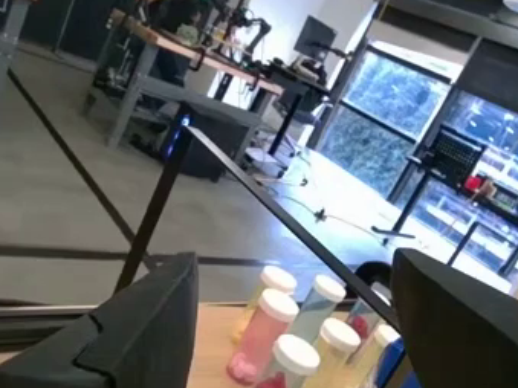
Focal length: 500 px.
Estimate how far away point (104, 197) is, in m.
2.68
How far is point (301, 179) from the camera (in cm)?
470.0
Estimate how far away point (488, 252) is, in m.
4.08
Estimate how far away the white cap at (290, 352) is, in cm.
27.1
